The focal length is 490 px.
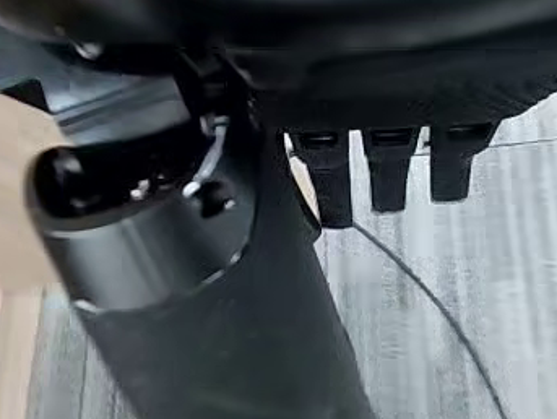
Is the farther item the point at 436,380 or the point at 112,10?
the point at 436,380

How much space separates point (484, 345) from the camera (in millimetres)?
532

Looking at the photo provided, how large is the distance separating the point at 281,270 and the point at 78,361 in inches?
26.31

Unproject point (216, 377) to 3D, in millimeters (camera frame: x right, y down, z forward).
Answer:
(-9, 25, 73)

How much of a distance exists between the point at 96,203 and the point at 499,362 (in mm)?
560

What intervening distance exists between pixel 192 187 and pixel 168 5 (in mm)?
21

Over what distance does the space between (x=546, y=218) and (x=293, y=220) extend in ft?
1.894

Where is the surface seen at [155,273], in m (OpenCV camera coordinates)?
(-0.015, 0.008, 0.063)

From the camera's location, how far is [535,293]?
53.5 cm

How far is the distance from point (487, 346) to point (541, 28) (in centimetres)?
55.4

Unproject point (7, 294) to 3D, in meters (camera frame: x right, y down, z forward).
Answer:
(-0.330, 0.106, 0.631)

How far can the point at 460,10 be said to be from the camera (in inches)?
1.93

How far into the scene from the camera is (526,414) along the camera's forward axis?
1.641ft

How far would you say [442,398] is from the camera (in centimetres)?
52.9

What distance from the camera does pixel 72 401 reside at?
0.642m

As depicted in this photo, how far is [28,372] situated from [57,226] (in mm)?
703

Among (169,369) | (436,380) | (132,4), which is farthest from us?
(436,380)

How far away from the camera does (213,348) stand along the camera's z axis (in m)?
0.070

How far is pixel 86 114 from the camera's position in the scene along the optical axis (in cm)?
6.5

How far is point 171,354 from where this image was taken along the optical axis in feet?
0.230

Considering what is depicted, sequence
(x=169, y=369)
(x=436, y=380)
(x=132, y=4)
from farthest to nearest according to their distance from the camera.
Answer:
(x=436, y=380) → (x=169, y=369) → (x=132, y=4)

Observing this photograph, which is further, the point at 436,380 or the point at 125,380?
the point at 436,380

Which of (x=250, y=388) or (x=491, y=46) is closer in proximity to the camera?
(x=491, y=46)
